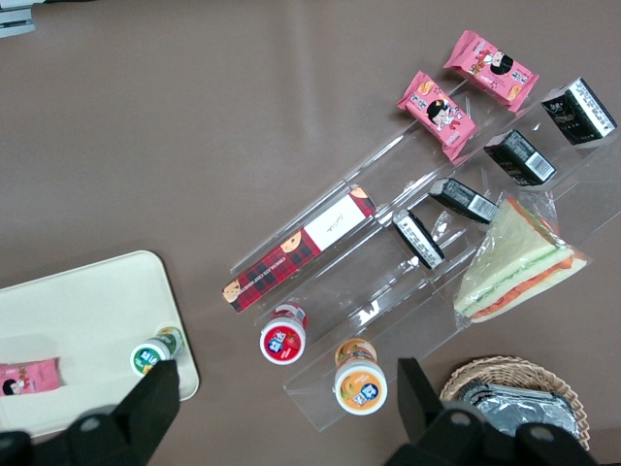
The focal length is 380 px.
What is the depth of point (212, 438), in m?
0.649
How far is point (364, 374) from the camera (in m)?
0.387
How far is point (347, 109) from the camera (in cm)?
58.7
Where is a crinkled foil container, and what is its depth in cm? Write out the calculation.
Pixel: (507, 407)
Endpoints: (472, 404), (574, 421)
Apparent span = sqrt((574 - 472)**2 + (421 - 404)**2) = 103 px
Actual span ~ 14.7 cm
Depth = focal length * actual span / apparent span = 380 * 14.7 / 103 = 54.2 cm
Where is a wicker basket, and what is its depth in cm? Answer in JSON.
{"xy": [506, 371], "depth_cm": 57.9}
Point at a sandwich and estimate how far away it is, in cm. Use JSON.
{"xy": [522, 259], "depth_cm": 36.4}
